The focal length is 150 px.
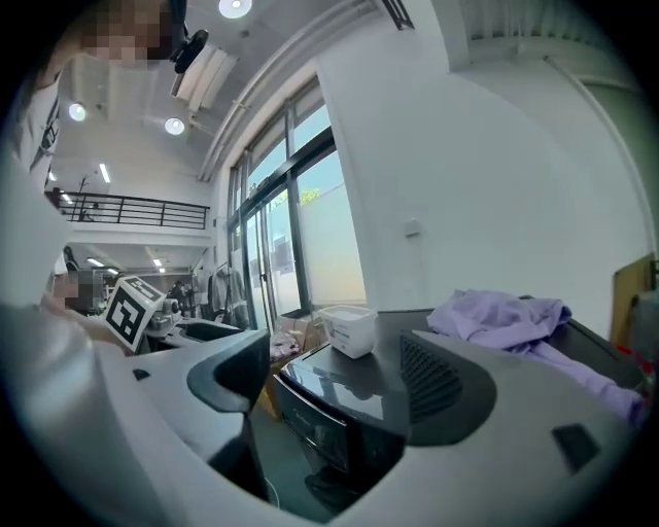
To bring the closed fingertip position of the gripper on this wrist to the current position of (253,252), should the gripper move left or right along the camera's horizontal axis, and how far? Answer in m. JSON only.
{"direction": "left", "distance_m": 1.560}

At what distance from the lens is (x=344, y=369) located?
0.266 meters

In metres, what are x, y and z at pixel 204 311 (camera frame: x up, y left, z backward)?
(-1.204, 2.914, -2.865)

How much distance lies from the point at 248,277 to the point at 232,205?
212.3 centimetres

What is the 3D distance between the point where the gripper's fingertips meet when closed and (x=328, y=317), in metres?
0.266

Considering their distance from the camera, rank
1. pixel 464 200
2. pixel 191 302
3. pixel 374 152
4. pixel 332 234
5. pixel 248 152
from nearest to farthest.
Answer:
pixel 464 200 < pixel 374 152 < pixel 332 234 < pixel 191 302 < pixel 248 152

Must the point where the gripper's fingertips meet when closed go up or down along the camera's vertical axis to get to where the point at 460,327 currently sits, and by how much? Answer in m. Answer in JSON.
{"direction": "down", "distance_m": 0.075}

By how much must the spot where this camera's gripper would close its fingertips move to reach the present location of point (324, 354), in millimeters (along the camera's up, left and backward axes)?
(-179, 10, -235)

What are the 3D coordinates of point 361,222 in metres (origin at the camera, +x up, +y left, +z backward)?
(0.259, -0.215, -1.094)

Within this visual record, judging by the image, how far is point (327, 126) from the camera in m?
1.714

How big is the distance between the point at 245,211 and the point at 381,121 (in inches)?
119.76

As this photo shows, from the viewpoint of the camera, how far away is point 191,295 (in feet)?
9.527

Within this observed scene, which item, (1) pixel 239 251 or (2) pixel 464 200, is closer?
(2) pixel 464 200

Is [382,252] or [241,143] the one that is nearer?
[382,252]

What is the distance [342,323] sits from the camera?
1.014ft

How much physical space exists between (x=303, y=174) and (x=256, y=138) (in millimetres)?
2505

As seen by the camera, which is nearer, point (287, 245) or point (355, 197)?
point (355, 197)

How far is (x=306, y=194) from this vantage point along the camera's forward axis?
197.4 centimetres

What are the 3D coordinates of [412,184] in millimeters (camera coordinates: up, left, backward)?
(472, -511, -872)

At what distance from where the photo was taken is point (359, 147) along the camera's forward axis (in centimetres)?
108.5

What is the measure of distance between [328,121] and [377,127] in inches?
45.71

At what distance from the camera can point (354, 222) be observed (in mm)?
1132

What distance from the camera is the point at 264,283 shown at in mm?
2611

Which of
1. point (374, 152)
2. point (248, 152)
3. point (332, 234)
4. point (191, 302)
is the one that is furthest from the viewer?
point (248, 152)

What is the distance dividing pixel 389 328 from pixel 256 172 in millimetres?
3764

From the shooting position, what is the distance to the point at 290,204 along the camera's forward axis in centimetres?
205.7

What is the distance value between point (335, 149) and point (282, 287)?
207.9 cm
